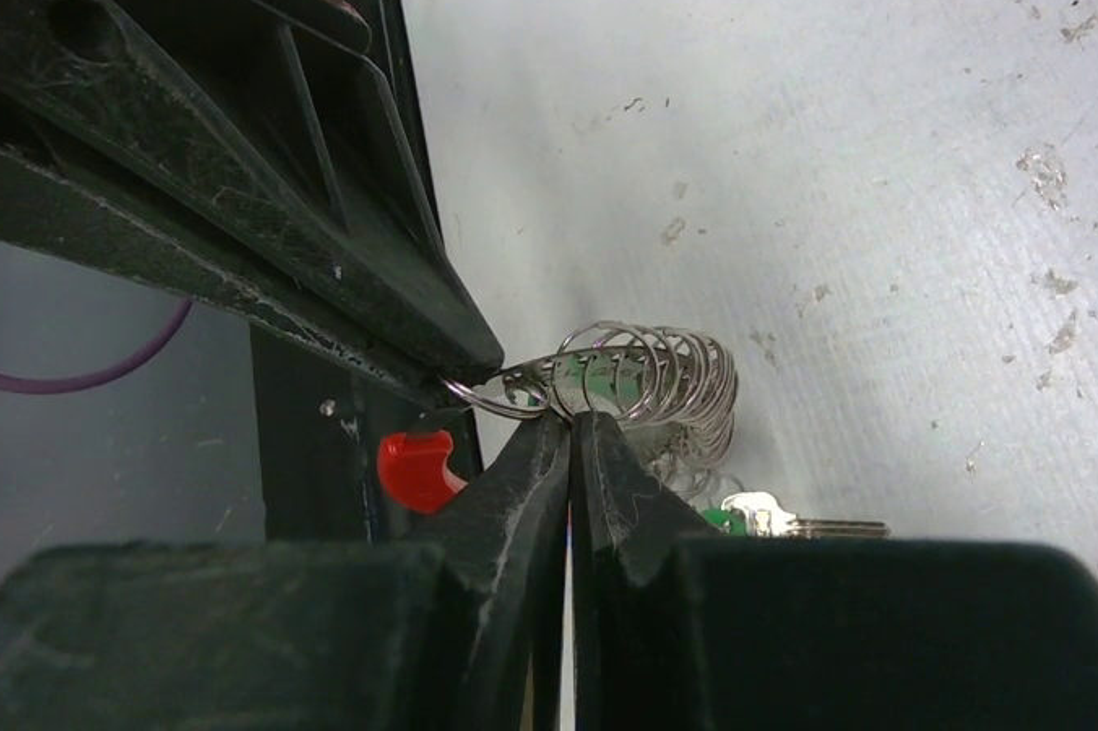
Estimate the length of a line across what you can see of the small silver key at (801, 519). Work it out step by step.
Real size ~ 5.2 cm
Edges: (722, 509), (889, 530)
Size in pixels = sqrt((889 - 722)**2 + (530 - 509)**2) = 168 px
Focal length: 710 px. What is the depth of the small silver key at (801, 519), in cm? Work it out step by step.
Distance from the camera = focal length * real size / size in pixels = 710 * 5.2 / 168 = 22.0 cm
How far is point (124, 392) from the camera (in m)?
0.45
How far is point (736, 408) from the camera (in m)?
0.25
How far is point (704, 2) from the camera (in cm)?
29.0
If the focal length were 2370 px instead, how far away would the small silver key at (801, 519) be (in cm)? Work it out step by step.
Distance from the camera = focal length * real size / size in pixels = 2370 * 5.2 / 168 = 73.4 cm
